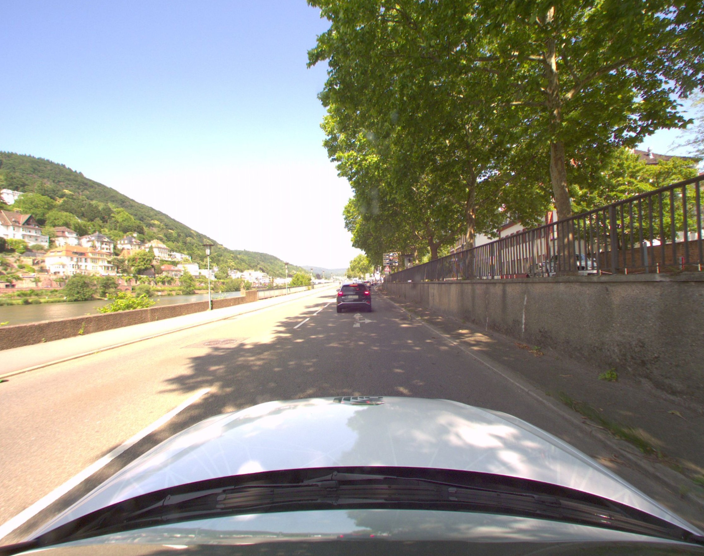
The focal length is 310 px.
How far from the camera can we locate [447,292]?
39.8ft

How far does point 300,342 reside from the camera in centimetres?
776

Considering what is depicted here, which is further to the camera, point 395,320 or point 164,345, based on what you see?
point 395,320

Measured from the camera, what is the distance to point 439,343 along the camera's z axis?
719cm

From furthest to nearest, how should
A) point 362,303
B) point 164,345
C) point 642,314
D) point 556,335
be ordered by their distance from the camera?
point 362,303
point 164,345
point 556,335
point 642,314

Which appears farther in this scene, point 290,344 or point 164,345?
point 164,345

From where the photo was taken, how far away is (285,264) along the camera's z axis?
133ft

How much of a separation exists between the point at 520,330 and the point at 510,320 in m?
0.47

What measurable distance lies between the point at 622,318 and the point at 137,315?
16.1 metres

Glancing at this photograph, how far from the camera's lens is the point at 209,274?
1975 cm

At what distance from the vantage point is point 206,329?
36.9 ft

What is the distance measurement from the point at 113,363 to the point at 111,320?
714cm

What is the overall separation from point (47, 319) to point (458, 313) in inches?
538

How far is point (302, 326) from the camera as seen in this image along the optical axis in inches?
416

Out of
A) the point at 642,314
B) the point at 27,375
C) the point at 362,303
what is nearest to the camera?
the point at 642,314

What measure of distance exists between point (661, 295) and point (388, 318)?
929 centimetres

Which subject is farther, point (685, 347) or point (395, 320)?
point (395, 320)

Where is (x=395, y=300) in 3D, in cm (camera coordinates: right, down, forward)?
(304, 157, 2116)

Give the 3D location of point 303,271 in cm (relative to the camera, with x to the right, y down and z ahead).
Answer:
(-940, -128, 5906)

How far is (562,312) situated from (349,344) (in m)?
4.41

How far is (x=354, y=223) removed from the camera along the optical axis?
141ft

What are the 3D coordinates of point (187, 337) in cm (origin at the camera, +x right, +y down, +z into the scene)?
(-514, 183, 958)

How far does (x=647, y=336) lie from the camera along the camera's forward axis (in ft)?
12.0
